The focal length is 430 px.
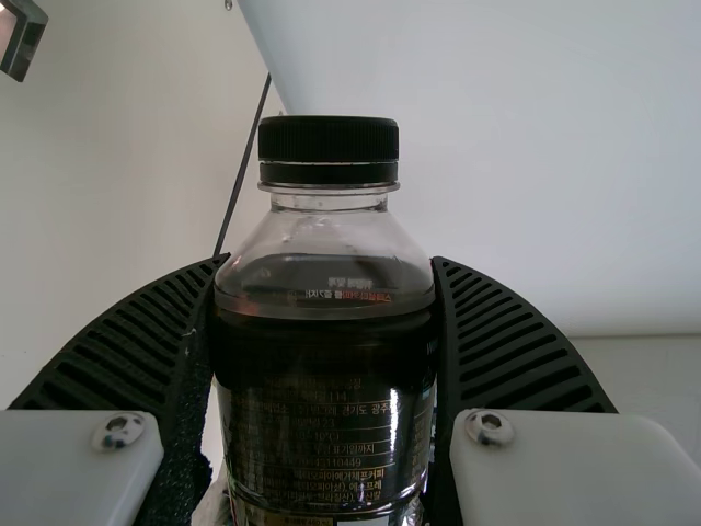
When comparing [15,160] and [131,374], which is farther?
[15,160]

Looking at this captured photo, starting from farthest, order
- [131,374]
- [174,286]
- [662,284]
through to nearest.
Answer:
[662,284]
[174,286]
[131,374]

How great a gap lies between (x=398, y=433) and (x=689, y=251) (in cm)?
93.3

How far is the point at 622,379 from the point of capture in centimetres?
112.2

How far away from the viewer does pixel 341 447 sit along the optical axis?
0.323 feet

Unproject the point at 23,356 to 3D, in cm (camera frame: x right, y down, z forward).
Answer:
(-25.6, 7.9, 33.1)

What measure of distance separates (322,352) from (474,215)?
0.764m

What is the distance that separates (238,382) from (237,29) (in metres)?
0.516

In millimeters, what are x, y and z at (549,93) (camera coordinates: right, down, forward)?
(260, -212, 554)

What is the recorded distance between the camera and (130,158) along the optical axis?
390 millimetres

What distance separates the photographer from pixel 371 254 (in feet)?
0.334

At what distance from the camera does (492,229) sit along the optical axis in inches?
33.20

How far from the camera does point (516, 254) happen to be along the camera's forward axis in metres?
0.903

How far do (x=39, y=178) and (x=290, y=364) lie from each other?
30.6 cm

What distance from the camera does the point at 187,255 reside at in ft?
1.744

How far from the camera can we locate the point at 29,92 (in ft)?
0.921

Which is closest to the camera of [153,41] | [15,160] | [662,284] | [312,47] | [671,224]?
[15,160]

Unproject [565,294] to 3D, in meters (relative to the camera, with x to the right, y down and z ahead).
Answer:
(0.515, 0.091, 1.017)

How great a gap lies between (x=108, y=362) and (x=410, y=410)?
0.067 meters

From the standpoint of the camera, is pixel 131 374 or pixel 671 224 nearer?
pixel 131 374

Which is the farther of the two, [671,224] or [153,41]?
[671,224]

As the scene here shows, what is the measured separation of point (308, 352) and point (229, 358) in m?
0.020

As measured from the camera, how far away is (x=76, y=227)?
0.347 meters
